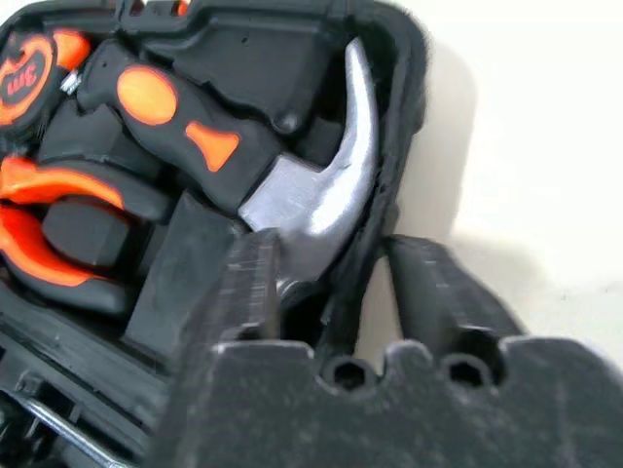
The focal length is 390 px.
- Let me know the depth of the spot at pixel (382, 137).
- 10.3 cm
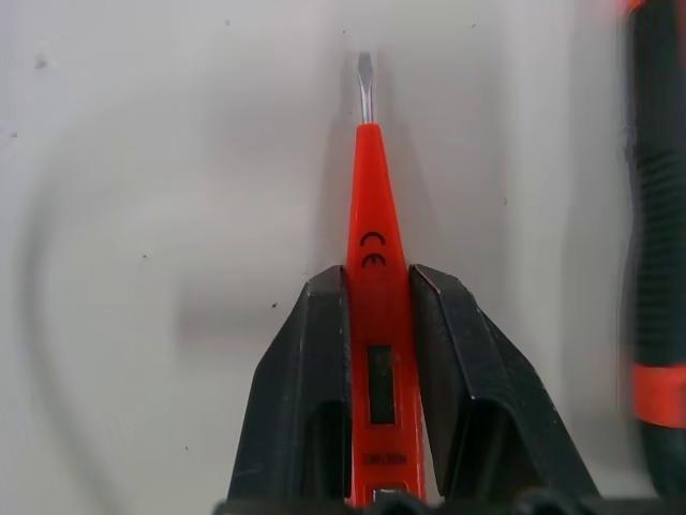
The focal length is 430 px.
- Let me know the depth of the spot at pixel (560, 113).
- 10.3 cm
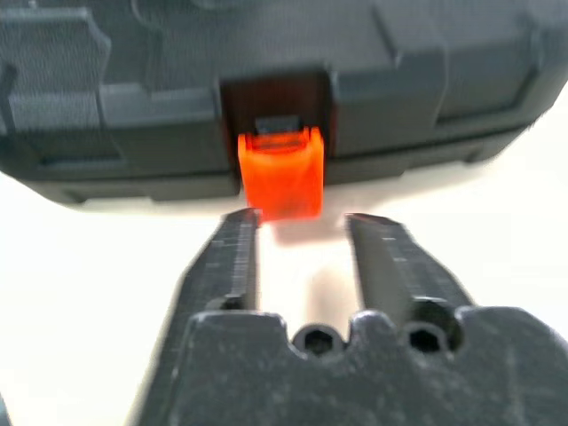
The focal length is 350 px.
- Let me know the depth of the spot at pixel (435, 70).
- 10.6 cm
